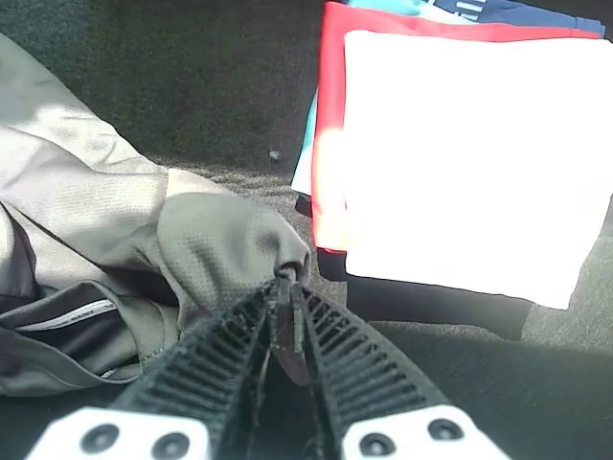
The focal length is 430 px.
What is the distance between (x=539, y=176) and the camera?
0.831 feet

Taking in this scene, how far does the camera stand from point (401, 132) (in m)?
0.254

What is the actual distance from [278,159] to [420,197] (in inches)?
4.07

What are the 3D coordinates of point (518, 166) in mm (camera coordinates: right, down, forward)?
(126, -34, 253)

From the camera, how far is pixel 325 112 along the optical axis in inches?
10.51

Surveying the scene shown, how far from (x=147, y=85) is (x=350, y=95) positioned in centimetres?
13.6

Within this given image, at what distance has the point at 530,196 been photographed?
0.831 feet

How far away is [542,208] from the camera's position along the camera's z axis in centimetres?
25.4

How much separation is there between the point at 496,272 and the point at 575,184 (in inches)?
2.69

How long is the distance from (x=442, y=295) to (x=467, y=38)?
0.175 metres

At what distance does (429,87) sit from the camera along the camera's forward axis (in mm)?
256

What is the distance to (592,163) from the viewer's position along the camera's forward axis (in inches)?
9.96

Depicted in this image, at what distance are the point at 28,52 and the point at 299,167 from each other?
0.612ft

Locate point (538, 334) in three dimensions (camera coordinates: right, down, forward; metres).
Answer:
(0.180, 0.084, 0.333)

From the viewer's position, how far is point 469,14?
0.292m

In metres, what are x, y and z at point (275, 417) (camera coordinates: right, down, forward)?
(-0.018, 0.132, 0.298)

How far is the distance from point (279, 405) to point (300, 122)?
0.196 metres

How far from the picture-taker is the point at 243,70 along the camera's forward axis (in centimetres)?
30.0
